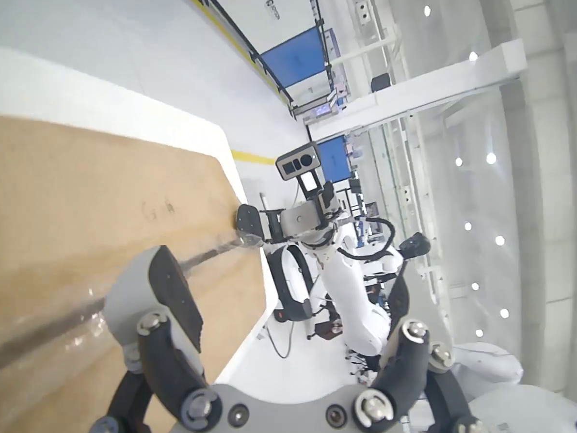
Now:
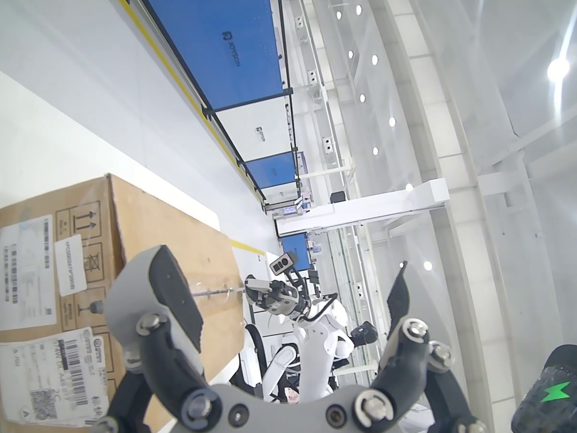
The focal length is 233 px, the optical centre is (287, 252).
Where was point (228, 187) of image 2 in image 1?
[245, 93]
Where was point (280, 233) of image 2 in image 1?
[314, 141]
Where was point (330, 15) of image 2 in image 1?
out of view
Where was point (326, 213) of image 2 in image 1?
[367, 106]
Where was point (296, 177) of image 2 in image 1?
[327, 64]
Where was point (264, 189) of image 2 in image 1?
[289, 88]
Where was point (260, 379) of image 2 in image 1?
[307, 295]
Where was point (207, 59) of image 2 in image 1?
out of view
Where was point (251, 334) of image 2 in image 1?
[292, 254]
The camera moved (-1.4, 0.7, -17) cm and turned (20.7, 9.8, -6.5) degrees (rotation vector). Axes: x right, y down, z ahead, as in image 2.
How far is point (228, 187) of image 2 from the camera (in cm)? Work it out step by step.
In image 1: (245, 93)
Lens distortion: small
Without the rotation = (245, 93) rotated by (-20.7, -9.8, 6.5) degrees = (224, 187)
Shift in x = 224 - 228 = -4 px, too small to triangulate
Estimated depth ~ 350.4 cm
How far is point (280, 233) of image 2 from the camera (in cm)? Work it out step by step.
In image 1: (314, 141)
Lens distortion: small
Without the rotation = (314, 141) rotated by (-20.7, -9.8, 6.5) degrees = (280, 234)
Shift in y = 234 - 233 = 1 px, too small to triangulate
Estimated depth ~ 671.0 cm
